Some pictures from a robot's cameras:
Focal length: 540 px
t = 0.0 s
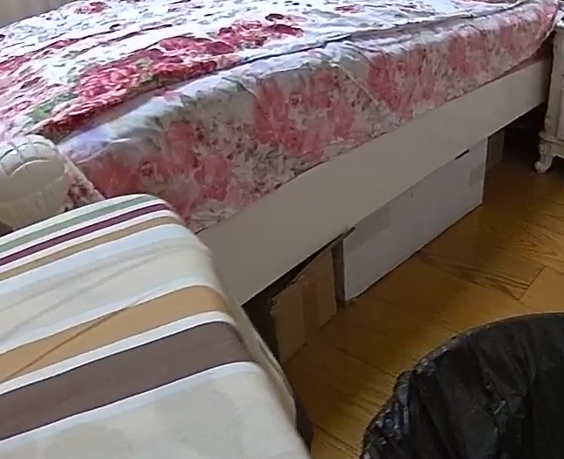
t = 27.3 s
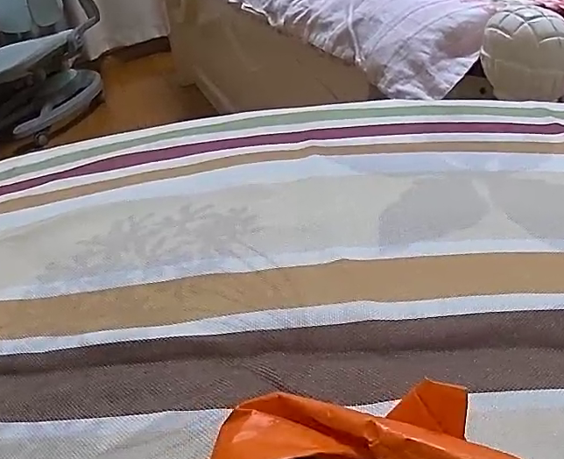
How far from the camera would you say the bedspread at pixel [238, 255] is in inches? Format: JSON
{"answer_in": 7.7}
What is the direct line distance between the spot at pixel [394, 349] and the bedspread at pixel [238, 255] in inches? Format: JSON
{"answer_in": 2.8}
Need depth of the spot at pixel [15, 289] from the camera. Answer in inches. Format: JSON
{"answer_in": 8.0}
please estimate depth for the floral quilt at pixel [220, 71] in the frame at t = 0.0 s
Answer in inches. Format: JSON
{"answer_in": 29.1}
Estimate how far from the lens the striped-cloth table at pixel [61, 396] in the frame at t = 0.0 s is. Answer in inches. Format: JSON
{"answer_in": 8.2}
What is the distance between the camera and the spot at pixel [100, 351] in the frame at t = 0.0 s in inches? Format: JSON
{"answer_in": 9.1}
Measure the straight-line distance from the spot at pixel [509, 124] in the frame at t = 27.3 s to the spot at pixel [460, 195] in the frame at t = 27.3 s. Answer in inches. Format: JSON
{"answer_in": 3.1}
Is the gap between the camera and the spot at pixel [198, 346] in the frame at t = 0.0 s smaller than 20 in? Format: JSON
{"answer": true}
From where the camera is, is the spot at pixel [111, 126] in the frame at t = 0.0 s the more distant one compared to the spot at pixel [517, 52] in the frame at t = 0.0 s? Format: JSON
{"answer": false}
